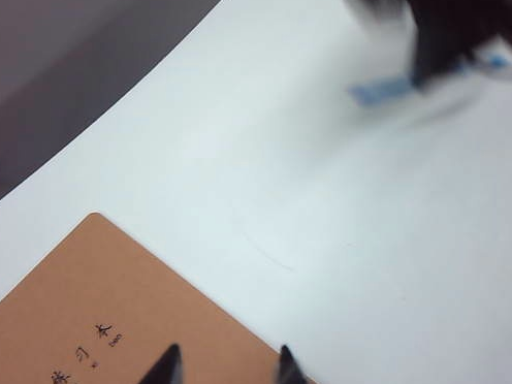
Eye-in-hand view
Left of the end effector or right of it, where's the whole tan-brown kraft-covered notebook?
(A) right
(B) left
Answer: B
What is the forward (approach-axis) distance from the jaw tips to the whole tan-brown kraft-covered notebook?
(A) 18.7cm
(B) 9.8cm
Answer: A
